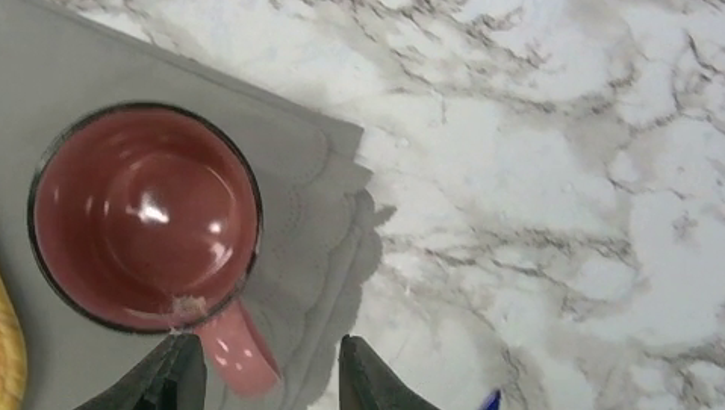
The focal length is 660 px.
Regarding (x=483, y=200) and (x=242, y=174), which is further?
(x=483, y=200)

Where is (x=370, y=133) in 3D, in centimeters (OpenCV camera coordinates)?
(0.3, -4.0, 38.3)

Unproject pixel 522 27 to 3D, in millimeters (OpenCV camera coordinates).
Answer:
(92, -102, 405)

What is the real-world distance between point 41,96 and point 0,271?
9.6 cm

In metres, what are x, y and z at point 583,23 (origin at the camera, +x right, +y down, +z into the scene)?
(0.128, -0.106, 0.412)

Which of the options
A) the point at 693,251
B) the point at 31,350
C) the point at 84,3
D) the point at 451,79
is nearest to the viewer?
the point at 31,350

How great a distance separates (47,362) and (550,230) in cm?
29.6

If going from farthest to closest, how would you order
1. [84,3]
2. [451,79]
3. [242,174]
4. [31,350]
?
[451,79]
[84,3]
[31,350]
[242,174]

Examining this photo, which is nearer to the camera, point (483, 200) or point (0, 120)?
point (0, 120)

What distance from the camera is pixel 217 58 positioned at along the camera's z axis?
1.208 feet

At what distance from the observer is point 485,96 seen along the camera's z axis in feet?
1.306

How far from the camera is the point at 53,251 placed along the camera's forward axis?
0.237 meters

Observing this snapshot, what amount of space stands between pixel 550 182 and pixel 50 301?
29.3cm

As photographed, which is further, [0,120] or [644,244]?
[644,244]

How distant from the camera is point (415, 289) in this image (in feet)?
1.262

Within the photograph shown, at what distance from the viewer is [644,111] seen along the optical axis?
1.371 ft

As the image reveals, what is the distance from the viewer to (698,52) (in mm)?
426

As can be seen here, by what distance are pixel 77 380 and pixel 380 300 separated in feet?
0.572

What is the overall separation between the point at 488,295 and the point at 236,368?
0.187 m

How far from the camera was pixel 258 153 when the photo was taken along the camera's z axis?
35.5 cm

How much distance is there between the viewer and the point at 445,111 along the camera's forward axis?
0.393 metres

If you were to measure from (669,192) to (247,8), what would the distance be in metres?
0.274

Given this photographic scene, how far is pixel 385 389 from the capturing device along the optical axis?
10.4cm
